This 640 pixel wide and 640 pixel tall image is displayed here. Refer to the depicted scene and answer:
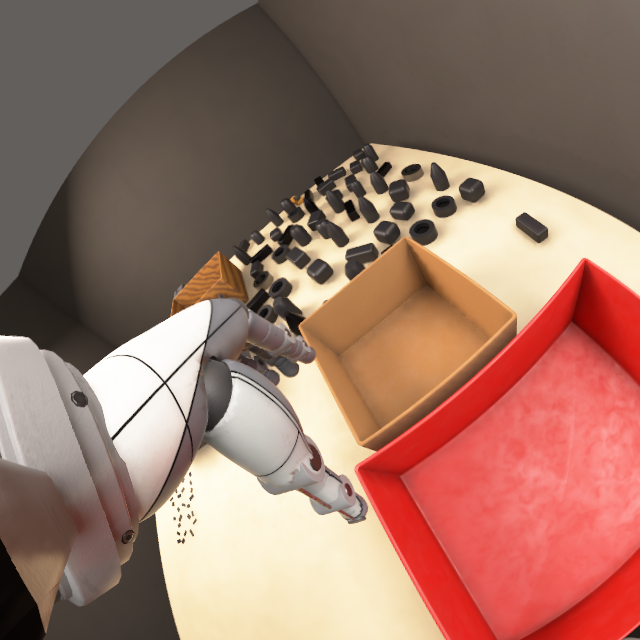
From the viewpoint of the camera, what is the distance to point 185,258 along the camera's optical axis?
2257 mm

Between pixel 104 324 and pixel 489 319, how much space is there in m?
3.083

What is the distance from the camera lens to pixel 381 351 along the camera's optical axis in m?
0.754

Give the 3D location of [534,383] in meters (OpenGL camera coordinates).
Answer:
(0.463, -0.137, -0.469)

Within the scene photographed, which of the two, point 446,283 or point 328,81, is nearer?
point 446,283

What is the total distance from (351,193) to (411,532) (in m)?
1.433

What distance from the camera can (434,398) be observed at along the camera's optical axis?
435 mm

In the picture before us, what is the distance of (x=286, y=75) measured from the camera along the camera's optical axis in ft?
5.302

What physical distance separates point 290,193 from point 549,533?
258.9 cm

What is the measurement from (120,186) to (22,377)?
2502mm

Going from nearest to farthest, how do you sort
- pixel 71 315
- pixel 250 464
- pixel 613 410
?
pixel 250 464
pixel 613 410
pixel 71 315

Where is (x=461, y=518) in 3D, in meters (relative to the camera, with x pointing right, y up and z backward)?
(0.285, -0.399, -0.411)

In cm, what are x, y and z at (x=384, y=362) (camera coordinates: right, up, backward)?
(17.3, -11.4, -72.9)

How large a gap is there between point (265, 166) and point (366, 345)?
1.934 meters

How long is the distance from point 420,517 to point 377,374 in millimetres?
382

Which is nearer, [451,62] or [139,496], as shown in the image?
[139,496]

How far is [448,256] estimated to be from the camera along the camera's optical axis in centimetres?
79.6

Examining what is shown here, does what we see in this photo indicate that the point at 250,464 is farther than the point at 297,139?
No

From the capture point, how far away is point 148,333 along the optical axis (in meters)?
0.076

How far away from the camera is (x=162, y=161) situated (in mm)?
1704

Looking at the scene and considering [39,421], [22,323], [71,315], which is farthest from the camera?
[71,315]

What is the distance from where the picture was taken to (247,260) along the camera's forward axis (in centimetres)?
156.4

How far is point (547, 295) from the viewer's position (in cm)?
54.3
